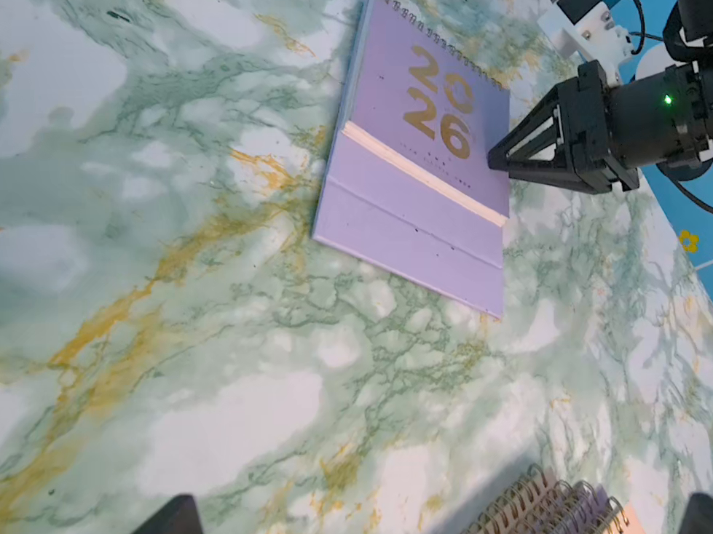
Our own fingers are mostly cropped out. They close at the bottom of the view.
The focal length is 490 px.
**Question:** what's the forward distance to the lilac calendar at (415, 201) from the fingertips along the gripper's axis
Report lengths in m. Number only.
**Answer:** 0.261

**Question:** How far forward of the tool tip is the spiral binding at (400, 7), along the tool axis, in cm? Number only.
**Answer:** 39.9

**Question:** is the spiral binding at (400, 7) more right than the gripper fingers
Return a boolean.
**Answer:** false

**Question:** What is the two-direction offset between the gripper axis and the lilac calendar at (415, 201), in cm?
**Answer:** left 1.0, down 4.4

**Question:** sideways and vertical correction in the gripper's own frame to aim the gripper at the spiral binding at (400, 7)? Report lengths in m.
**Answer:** left 0.025, up 0.068

